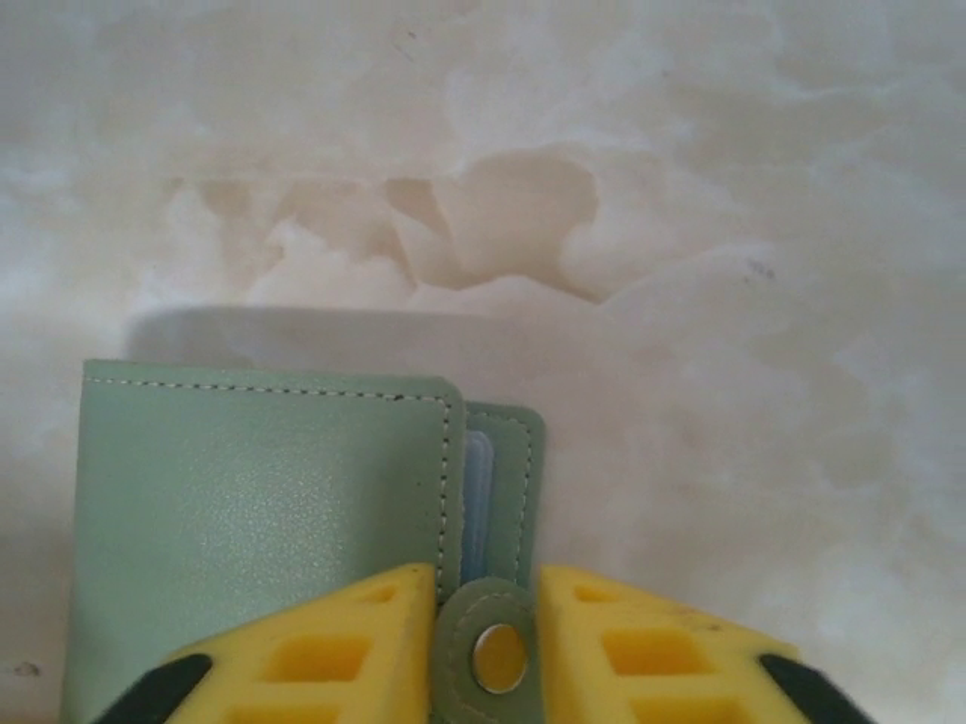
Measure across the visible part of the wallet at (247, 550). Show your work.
Physical size ≈ 7.9 cm
Endpoints: (76, 541), (530, 565)
Size in the image = √((530 - 76)² + (565 - 541)²) = 455 px
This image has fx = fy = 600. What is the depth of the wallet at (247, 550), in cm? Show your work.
Depth = focal length × physical size / size in the image = 600 × 7.9 / 455 = 10.4 cm
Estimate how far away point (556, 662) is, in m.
0.069
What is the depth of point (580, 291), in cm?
11.0
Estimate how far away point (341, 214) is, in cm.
11.3
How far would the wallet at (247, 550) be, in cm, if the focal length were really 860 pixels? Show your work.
Depth = focal length × physical size / size in the image = 860 × 7.9 / 455 = 14.9 cm
